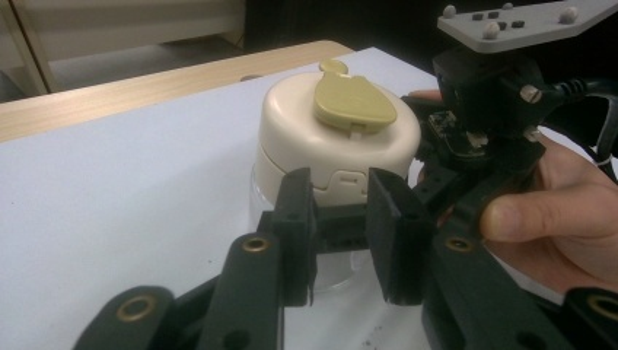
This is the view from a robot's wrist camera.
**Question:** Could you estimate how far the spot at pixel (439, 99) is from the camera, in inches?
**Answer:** ~7.7 in

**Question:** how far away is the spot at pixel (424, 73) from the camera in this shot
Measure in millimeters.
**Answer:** ~518 mm

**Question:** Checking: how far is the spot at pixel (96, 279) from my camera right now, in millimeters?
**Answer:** ~186 mm

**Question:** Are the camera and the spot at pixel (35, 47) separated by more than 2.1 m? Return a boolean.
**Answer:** false

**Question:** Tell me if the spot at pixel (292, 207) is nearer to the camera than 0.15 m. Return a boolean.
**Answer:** true

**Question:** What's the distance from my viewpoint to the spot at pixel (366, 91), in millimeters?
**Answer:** ~144 mm

